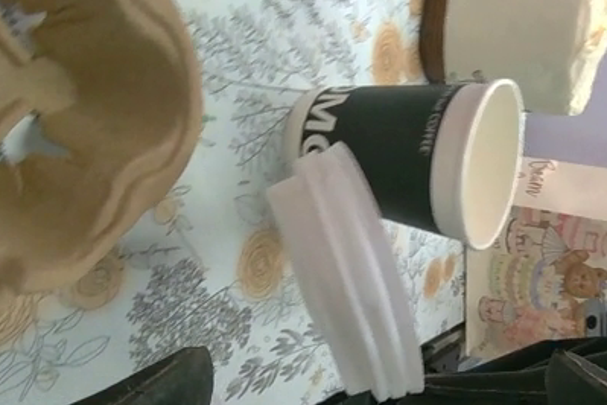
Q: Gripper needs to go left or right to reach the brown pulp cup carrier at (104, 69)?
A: Left!
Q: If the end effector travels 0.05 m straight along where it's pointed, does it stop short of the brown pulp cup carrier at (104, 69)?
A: Yes.
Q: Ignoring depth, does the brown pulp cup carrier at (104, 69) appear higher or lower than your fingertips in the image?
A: Higher.
